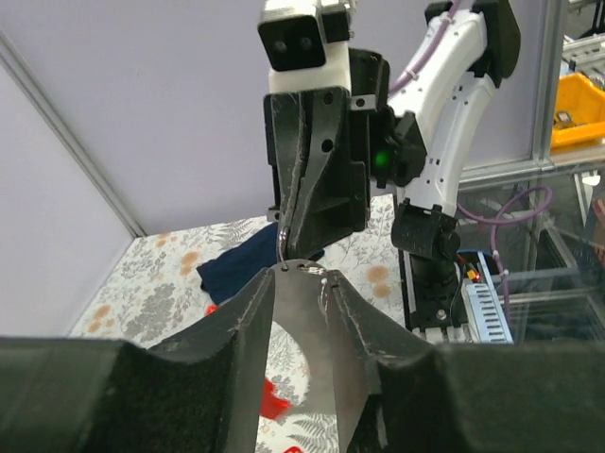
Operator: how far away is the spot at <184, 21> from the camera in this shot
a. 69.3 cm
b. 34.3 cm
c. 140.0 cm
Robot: a
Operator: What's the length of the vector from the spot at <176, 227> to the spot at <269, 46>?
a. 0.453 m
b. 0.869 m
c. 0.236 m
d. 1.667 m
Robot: b
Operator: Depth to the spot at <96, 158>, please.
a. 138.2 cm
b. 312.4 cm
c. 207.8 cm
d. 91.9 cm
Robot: d
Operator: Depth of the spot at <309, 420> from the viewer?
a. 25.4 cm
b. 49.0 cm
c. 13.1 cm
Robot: b
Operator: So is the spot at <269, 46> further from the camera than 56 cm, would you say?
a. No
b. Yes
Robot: a
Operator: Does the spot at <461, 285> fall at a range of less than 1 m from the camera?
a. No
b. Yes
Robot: b
